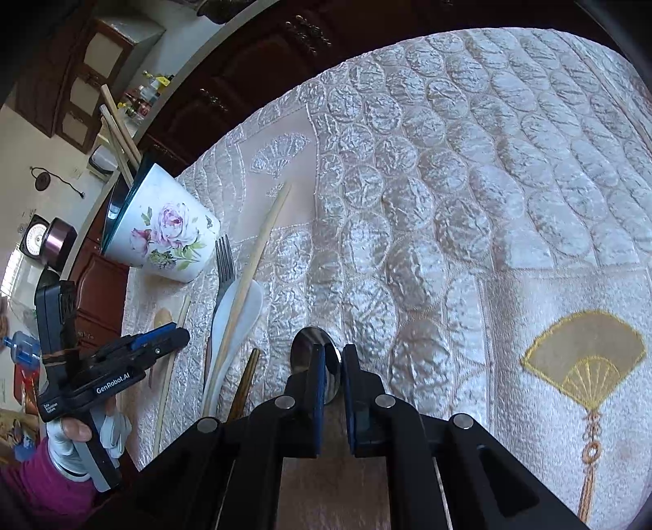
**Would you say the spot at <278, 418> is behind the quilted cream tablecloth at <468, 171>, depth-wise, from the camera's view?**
No.

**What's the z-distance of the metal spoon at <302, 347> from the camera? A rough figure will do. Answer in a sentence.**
I'd estimate 13 cm.

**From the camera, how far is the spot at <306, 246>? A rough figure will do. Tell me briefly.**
Depth: 17 cm.

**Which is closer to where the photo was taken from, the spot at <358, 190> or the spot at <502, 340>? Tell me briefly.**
Should be the spot at <502, 340>.

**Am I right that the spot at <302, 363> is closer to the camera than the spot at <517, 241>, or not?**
No.

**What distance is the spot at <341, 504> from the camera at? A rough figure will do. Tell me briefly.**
Close to 9 cm.

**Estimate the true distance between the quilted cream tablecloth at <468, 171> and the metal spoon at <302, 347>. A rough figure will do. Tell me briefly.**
About 14 cm apart.

